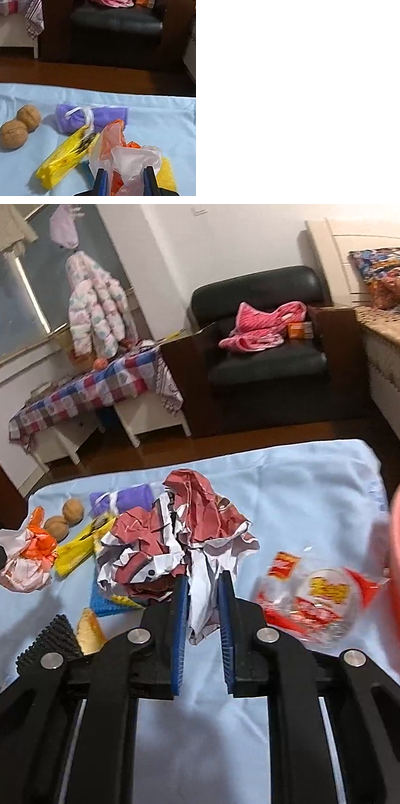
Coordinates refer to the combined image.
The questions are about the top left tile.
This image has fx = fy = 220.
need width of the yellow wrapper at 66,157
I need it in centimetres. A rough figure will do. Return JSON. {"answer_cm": 3}
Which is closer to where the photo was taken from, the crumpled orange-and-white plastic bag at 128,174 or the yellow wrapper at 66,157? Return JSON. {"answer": "crumpled orange-and-white plastic bag"}
